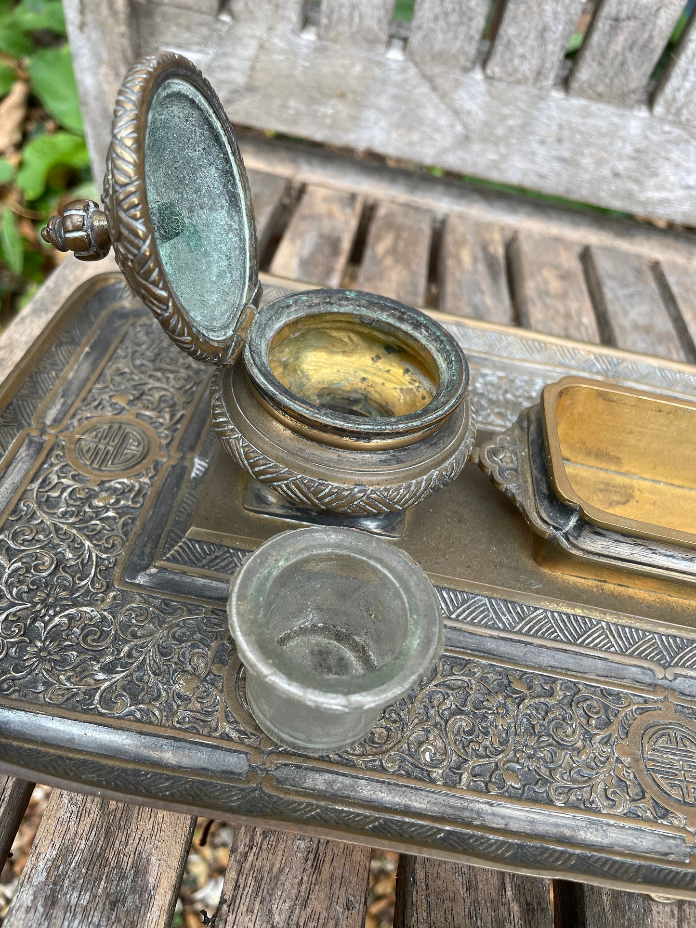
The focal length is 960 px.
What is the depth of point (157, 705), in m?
0.28
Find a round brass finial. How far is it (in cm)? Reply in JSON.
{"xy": [80, 230], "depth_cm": 26.4}
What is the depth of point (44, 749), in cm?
27.0
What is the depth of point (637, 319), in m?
0.46
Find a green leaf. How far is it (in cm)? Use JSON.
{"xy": [57, 85], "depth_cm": 56.5}
